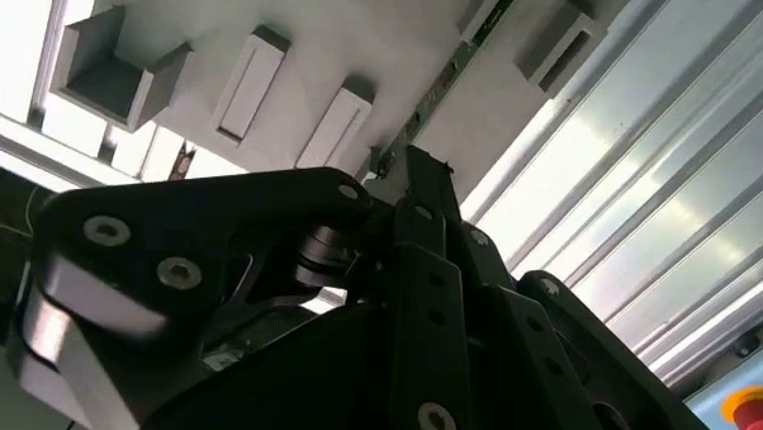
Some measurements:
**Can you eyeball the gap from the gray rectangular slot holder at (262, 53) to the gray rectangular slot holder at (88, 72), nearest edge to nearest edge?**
about 2.0 cm

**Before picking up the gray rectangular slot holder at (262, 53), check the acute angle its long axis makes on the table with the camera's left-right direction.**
about 59°

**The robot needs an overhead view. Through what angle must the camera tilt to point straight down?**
about 33°

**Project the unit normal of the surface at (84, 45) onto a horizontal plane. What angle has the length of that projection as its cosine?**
about 3°

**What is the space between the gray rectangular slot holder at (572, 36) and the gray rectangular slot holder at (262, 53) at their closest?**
about 10.5 cm

